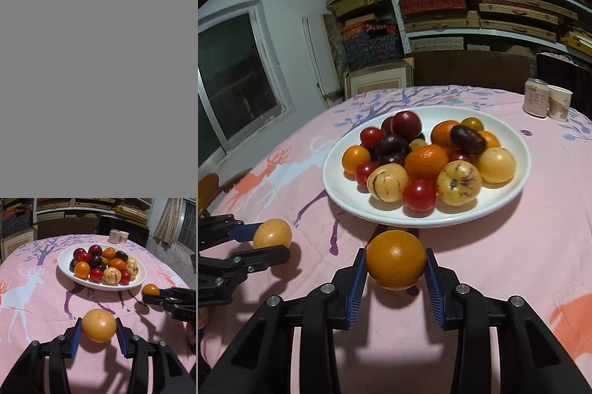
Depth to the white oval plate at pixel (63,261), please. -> 23.0 cm from the camera.
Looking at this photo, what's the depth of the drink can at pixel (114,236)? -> It's about 46.2 cm away.
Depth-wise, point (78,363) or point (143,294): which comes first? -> It looks like point (78,363) is nearer.
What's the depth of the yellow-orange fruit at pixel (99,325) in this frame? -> It's 9.9 cm away.
